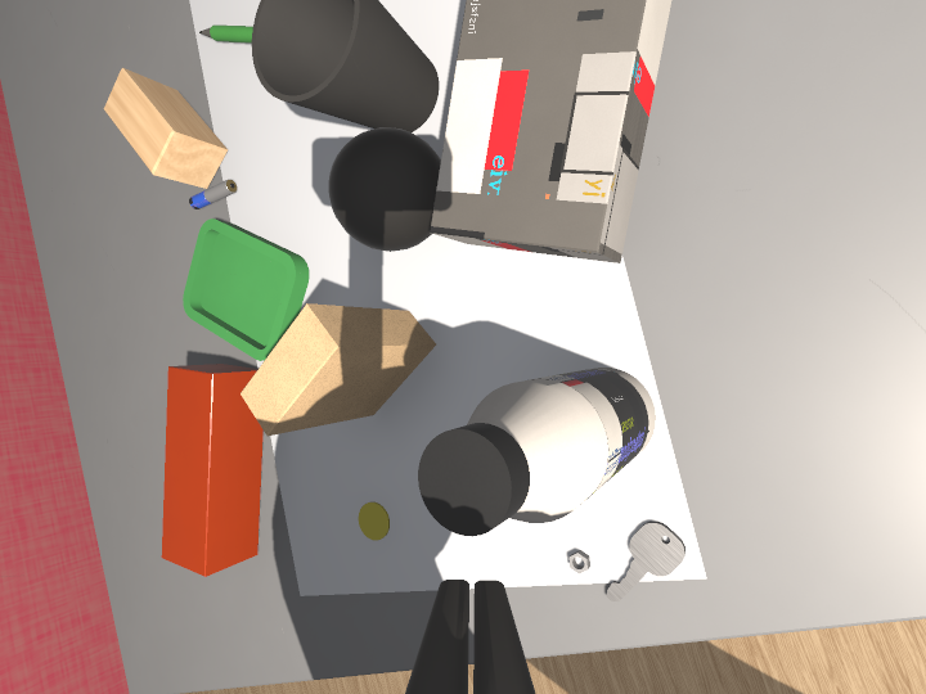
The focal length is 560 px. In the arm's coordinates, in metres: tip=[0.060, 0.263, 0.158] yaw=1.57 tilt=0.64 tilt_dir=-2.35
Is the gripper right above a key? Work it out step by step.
Key: pixel (650, 557)
Spot straight below the gripper: (570, 505)
Error right in the picture ~ 0.006 m
Error up in the picture ~ -0.053 m
Picture right, in the arm's axes = (cos(yaw), sin(yaw)) = (cos(1.57), sin(1.57)) = (0.001, 1.000)
Picture up, in the arm's axes = (-sin(yaw), cos(yaw)) = (-1.000, 0.001)
Move = error right * picture right + error up * picture up = 0.006 * (0.001, 1.000) + (-0.053) * (-1.000, 0.001) = (0.053, 0.006) m
Target = tip + move = (0.060, 0.263) + (0.053, 0.006) = (0.113, 0.269) m
Length of the move = sqrt(0.053**2 + 0.006**2) = 0.053 m
Lined up (within 0.02 m)? 0.053 >= 0.02, so no
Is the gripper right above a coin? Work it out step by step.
Coin: pixel (373, 521)
Spot straight below the gripper: (570, 505)
Error right in the picture ~ -0.167 m
Error up in the picture ~ -0.065 m
Picture right, in the arm's axes = (cos(yaw), sin(yaw)) = (cos(1.57), sin(1.57)) = (0.001, 1.000)
Picture up, in the arm's axes = (-sin(yaw), cos(yaw)) = (-1.000, 0.001)
Move = error right * picture right + error up * picture up = -0.167 * (0.001, 1.000) + (-0.065) * (-1.000, 0.001) = (0.065, -0.167) m
Target = tip + move = (0.060, 0.263) + (0.065, -0.167) = (0.125, 0.096) m
Length of the move = sqrt(0.065**2 + (-0.167)**2) = 0.179 m
Lined up (within 0.02 m)? 0.179 >= 0.02, so no
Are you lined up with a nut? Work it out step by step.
Nut: pixel (576, 566)
Spot straight below the gripper: (570, 505)
Error right in the picture ~ -0.032 m
Error up in the picture ~ -0.066 m
Picture right, in the arm's axes = (cos(yaw), sin(yaw)) = (cos(1.57), sin(1.57)) = (0.001, 1.000)
Picture up, in the arm's axes = (-sin(yaw), cos(yaw)) = (-1.000, 0.001)
Move = error right * picture right + error up * picture up = -0.032 * (0.001, 1.000) + (-0.066) * (-1.000, 0.001) = (0.066, -0.032) m
Target = tip + move = (0.060, 0.263) + (0.066, -0.032) = (0.126, 0.231) m
Length of the move = sqrt(0.066**2 + (-0.032)**2) = 0.073 m
Lined up (within 0.02 m)? 0.073 >= 0.02, so no
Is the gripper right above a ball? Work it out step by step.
Ball: pixel (385, 188)
Spot straight below the gripper: (570, 505)
Error right in the picture ~ -0.115 m
Error up in the picture ~ 0.130 m
Picture right, in the arm's axes = (cos(yaw), sin(yaw)) = (cos(1.57), sin(1.57)) = (0.001, 1.000)
Picture up, in the arm's axes = (-sin(yaw), cos(yaw)) = (-1.000, 0.001)
Move = error right * picture right + error up * picture up = -0.115 * (0.001, 1.000) + 0.130 * (-1.000, 0.001) = (-0.130, -0.115) m
Target = tip + move = (0.060, 0.263) + (-0.130, -0.115) = (-0.070, 0.148) m
Length of the move = sqrt((-0.130)**2 + (-0.115)**2) = 0.174 m
Lined up (within 0.02 m)? 0.174 >= 0.02, so no
